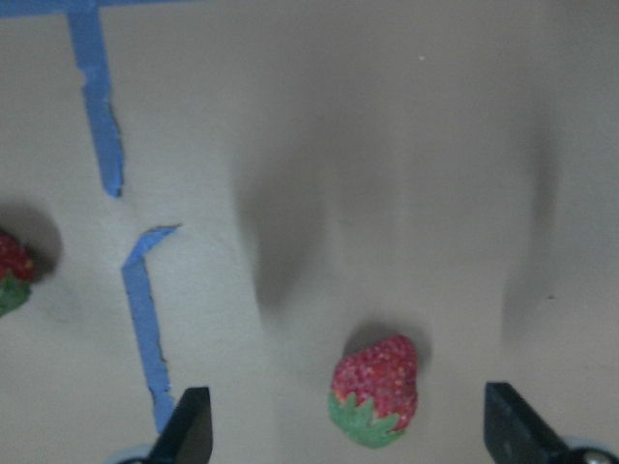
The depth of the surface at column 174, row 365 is 18 cm.
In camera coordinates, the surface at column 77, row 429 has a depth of 20 cm.
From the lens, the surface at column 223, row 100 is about 14 cm away.
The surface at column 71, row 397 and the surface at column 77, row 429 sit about 2 cm from each other.
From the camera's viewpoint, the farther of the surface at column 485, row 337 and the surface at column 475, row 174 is the surface at column 485, row 337.
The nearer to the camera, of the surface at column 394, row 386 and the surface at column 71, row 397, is the surface at column 394, row 386.
